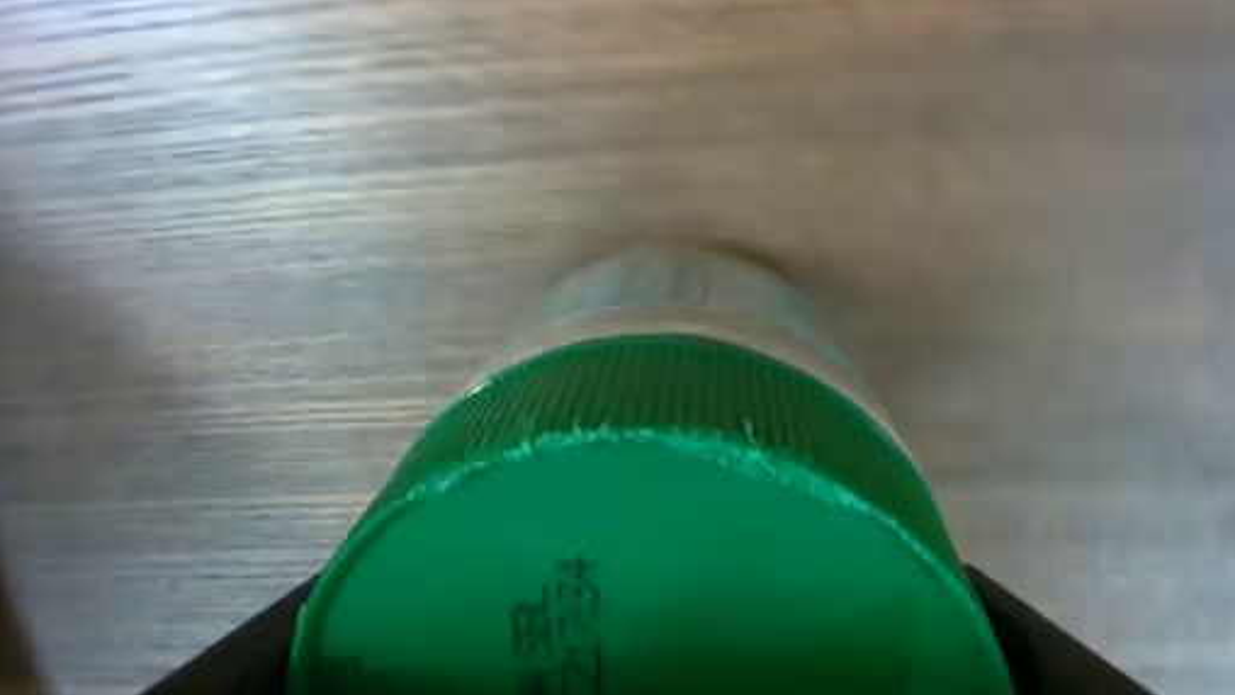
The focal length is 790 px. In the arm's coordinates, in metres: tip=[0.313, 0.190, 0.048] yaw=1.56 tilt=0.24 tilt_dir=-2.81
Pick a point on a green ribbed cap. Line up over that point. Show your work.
Green ribbed cap: at (647, 547)
Going straight down, the gripper lands at: (649, 603)
Error right in the picture ≈ 0.003 m
Error up in the picture ≈ 0.021 m
Picture right, in the arm's axes = (cos(yaw), sin(yaw)) = (cos(1.56), sin(1.56)) = (0.011, 1.000)
Picture up, in the arm's axes = (-sin(yaw), cos(yaw)) = (-1.000, 0.011)
Move = error right · picture right + error up · picture up = 0.003 · (0.011, 1.000) + 0.021 · (-1.000, 0.011) = (-0.021, 0.003) m
Target = tip + move = (0.313, 0.190) + (-0.021, 0.003) = (0.292, 0.193) m
Length of the move = √((-0.021)² + 0.003²) = 0.021 m
Lined up before moving (within 0.02 m)? 0.021 ≥ 0.02, so no
